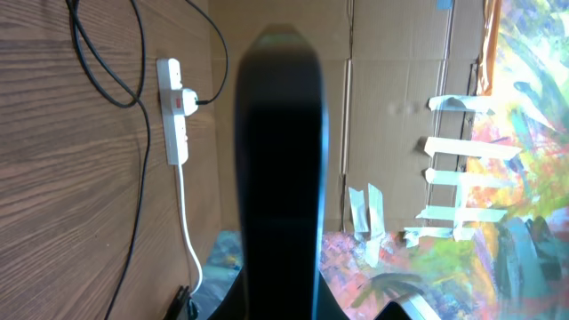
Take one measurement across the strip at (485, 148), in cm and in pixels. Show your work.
Actual span ≈ 33.2 cm
Endpoints: (425, 146), (520, 150)
Span in the image = √((520 − 425)² + (150 − 146)²) = 95 px
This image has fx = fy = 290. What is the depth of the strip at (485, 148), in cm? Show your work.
Depth = focal length × actual span ÷ span in the image = 290 × 33.2 ÷ 95 = 101.3 cm
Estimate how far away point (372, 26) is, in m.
0.898
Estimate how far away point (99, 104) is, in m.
0.367
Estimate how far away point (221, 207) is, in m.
1.034
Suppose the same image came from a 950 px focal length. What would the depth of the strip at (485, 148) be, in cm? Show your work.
Depth = focal length × actual span ÷ span in the image = 950 × 33.2 ÷ 95 = 332.0 cm
